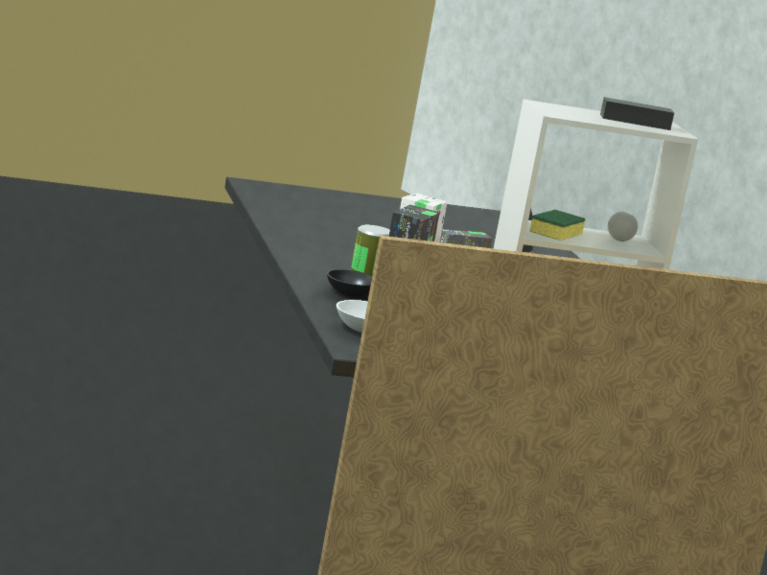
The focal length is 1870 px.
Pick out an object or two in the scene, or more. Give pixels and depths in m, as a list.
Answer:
- bowl (350, 282): 3.738 m
- ball (622, 225): 3.462 m

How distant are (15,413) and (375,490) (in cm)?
238.2

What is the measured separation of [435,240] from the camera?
3.826 metres

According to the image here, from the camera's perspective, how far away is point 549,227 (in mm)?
3414

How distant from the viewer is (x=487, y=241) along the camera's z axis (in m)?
3.587

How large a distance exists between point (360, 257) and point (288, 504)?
1.401m

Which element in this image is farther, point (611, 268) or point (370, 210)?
point (370, 210)

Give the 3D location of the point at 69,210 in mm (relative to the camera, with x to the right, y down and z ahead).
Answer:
(-1266, -311, 7561)

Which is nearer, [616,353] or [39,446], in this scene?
[616,353]

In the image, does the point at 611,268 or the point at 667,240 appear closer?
the point at 611,268

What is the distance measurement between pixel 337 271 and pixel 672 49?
13.239 ft

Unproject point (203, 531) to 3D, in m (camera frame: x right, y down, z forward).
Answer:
(-0.454, 0.616, 4.729)

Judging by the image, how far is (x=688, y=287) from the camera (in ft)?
10.336

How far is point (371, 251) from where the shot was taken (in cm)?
375.7

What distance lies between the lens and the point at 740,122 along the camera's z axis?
23.417 ft

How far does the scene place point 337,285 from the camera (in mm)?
3658

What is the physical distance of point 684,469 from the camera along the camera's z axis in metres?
3.253

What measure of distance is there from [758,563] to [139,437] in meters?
2.362
